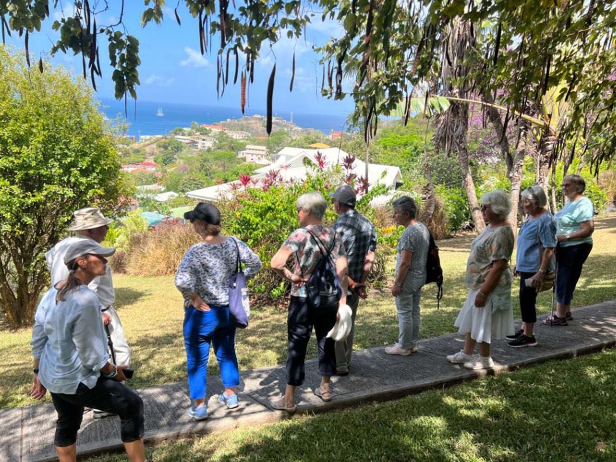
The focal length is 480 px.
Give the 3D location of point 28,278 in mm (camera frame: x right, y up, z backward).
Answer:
(-6545, -1125, -11275)

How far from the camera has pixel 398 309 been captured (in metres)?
5.21

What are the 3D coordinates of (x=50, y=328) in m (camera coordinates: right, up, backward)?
(-1.50, -0.57, -2.80)

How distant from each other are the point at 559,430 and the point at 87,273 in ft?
11.4

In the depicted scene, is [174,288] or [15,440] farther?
[174,288]

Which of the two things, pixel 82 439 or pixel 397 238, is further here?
pixel 397 238

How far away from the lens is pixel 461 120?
51.5 ft

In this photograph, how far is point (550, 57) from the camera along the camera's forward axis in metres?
4.35

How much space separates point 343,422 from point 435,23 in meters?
3.13

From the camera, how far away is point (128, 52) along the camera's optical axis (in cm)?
364

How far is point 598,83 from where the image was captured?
5.94 metres

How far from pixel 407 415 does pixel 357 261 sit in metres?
1.48

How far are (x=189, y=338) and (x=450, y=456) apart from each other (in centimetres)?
214

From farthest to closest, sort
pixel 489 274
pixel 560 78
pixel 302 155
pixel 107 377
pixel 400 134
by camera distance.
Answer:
pixel 400 134 > pixel 302 155 > pixel 560 78 > pixel 489 274 > pixel 107 377

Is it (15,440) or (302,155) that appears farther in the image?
(302,155)

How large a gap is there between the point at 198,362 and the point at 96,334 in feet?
4.05

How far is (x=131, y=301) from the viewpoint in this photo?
12.3m

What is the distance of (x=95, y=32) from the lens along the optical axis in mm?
2850

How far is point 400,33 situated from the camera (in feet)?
15.8

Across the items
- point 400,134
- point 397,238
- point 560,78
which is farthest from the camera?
point 400,134

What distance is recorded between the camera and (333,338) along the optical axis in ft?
13.3

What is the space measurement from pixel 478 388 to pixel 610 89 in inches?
224

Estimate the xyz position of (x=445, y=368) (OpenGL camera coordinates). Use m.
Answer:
(1.41, -1.41, -4.92)
